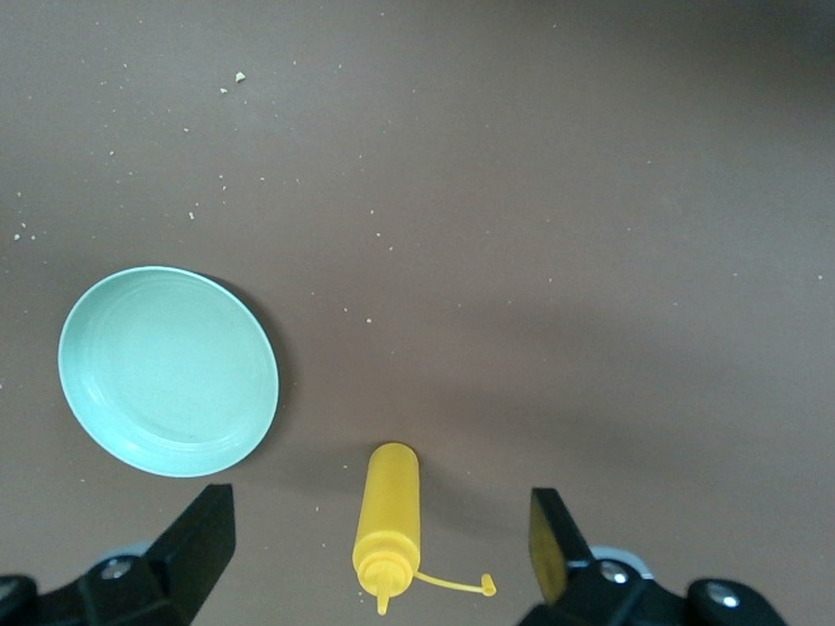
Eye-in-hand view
Side to side, the width of the mint-green plate at (170, 371) is about 8 inches.
The distance from the camera to the yellow bottle at (386, 548) comes out to 14 inches.
